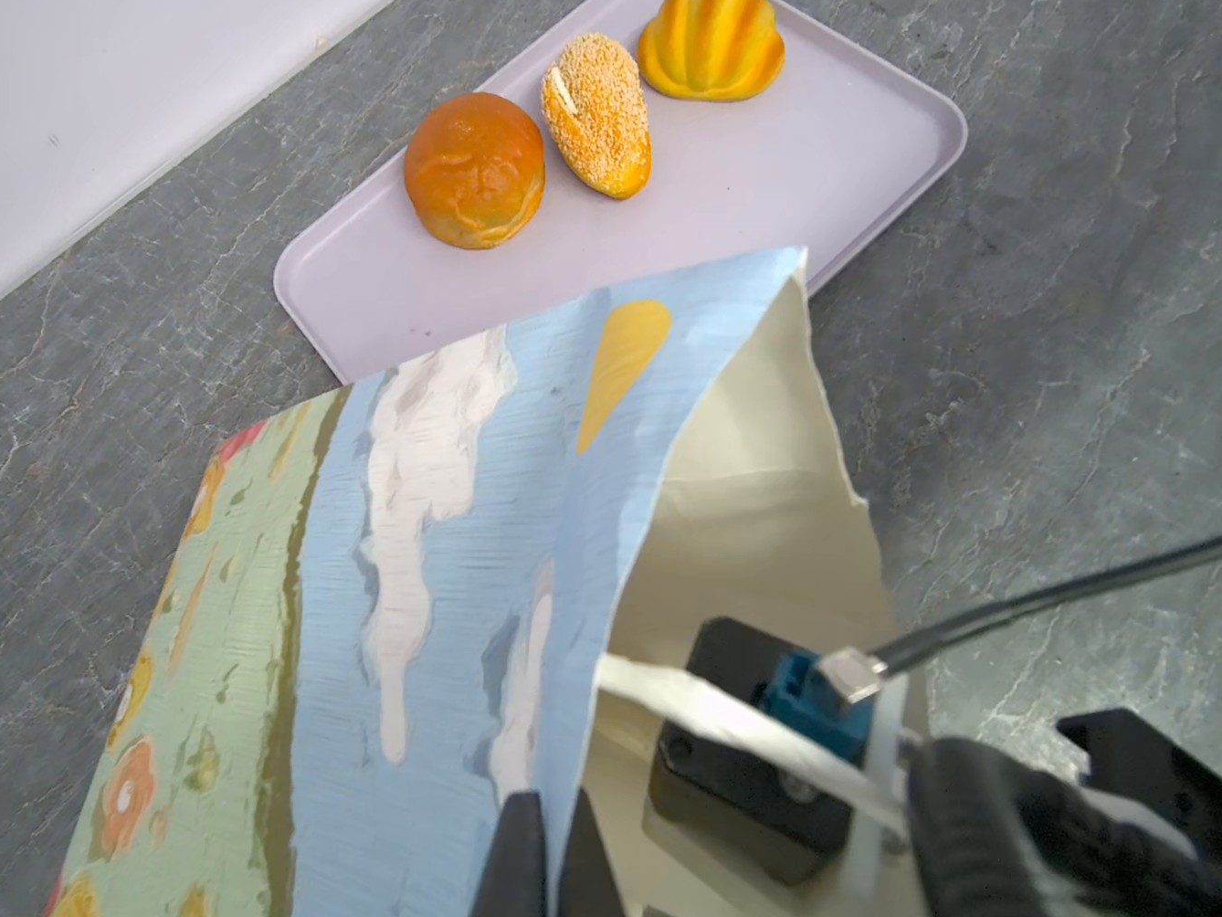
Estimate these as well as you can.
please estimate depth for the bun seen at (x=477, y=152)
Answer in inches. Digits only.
14.7

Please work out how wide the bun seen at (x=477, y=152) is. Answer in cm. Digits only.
8.8

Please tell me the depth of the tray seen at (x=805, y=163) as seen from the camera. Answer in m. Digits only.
0.385

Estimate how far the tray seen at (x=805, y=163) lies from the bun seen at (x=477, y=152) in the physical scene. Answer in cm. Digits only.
20.5

